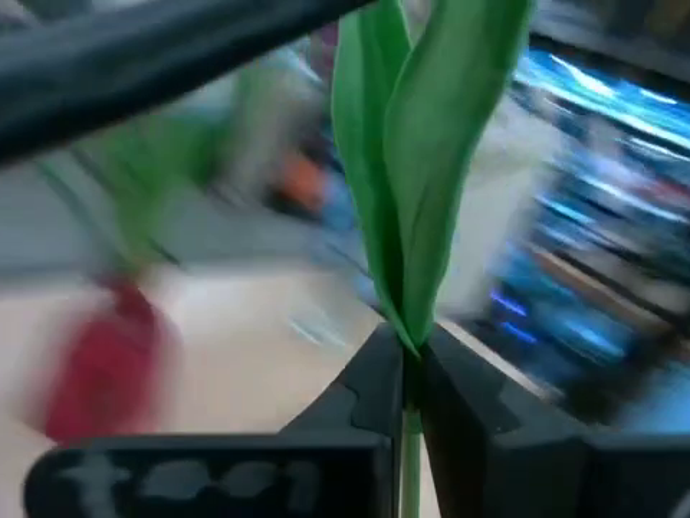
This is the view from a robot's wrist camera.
How far is pixel [91, 403] from me, looking through this camera?
A) 260 mm
B) 158 mm
C) 427 mm
Answer:
A
How far does the camera sit from pixel [434, 357]?
A) 84 mm
B) 178 mm
C) 40 mm
D) 19 mm
Answer:
A
Which object lies further away from the lens, pixel [173, 428] or pixel [567, 445]?
A) pixel [567, 445]
B) pixel [173, 428]
Answer:
B
Of pixel [301, 403] and pixel [9, 386], which has the smaller depth?
A) pixel [9, 386]
B) pixel [301, 403]
Answer:
A
Judging from the image, how far is pixel [9, 386] from pixel [301, 403]?
A) 405 mm
B) 889 mm
C) 185 mm
Answer:
C
